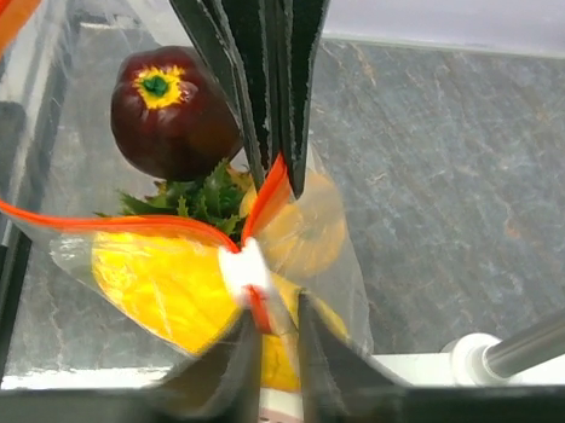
true distance pixel column 81, row 160 to pixel column 110, row 59 ... 0.135m
pixel column 274, row 406 depth estimate ... 0.260m
pixel column 81, row 160 z-depth ... 0.437m
line length pixel column 529, row 341 to pixel column 274, row 406 ... 0.169m
range to pixel column 180, row 73 ... 0.234m
further back: pixel column 246, row 77 or pixel column 450, row 67 ... pixel column 450, row 67
more distant of pixel column 529, row 341 / pixel column 110, row 59 ... pixel column 110, row 59
